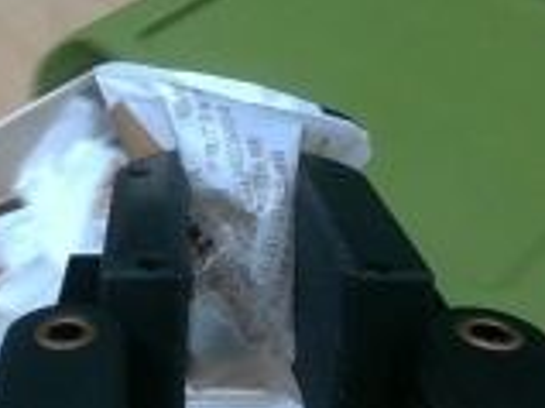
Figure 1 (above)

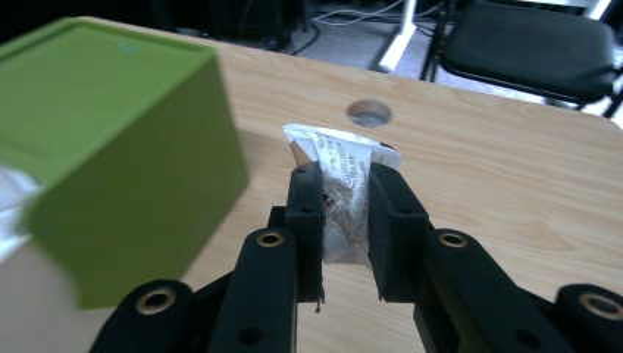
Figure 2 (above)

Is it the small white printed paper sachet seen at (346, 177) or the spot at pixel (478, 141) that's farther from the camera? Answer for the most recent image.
spot at pixel (478, 141)
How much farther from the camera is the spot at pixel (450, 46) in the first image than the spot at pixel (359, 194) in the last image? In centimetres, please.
12.2
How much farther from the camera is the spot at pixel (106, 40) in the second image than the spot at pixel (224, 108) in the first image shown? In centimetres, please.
11.2
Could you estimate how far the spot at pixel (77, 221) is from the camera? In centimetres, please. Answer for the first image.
19.9
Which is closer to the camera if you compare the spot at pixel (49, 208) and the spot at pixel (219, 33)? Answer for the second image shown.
spot at pixel (49, 208)
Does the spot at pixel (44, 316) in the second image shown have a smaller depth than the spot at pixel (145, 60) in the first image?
yes
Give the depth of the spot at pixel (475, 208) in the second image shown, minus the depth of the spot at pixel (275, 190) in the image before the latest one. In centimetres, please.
16.5
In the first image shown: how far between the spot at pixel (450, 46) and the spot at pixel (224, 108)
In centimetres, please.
13.0
